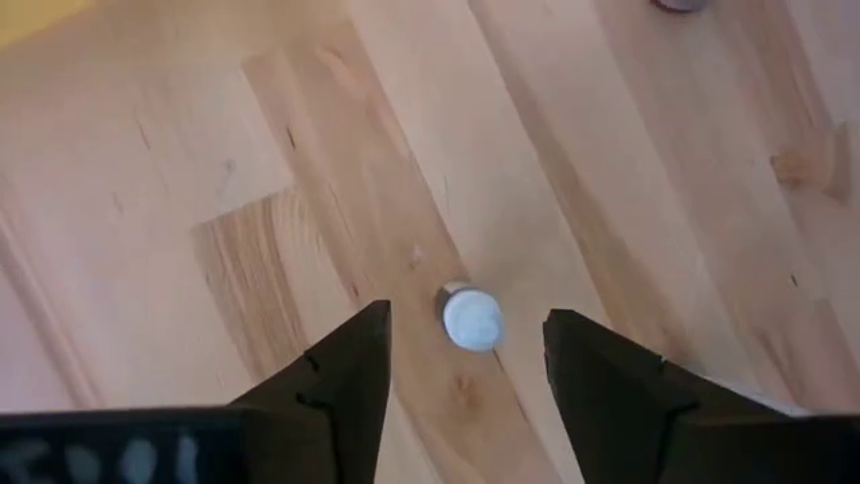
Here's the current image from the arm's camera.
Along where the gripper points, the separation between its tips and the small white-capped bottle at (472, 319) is 0.017m.
